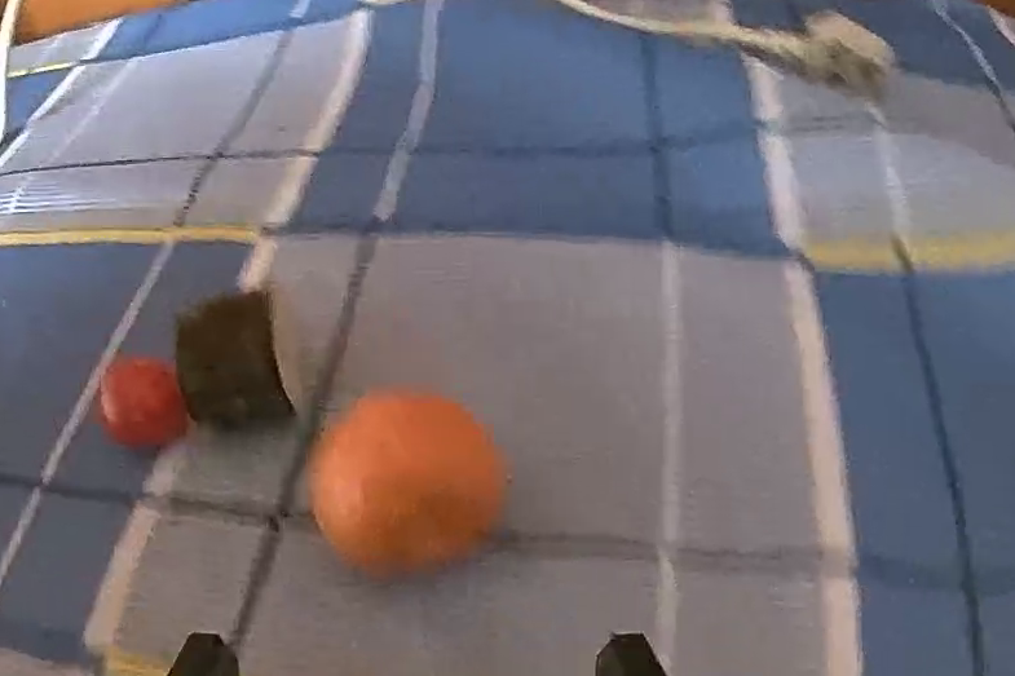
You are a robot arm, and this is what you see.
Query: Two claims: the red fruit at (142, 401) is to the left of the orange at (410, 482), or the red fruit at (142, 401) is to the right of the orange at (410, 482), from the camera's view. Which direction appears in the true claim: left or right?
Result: left
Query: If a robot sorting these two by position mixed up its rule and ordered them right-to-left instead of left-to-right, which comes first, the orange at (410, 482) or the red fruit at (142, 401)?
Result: the orange
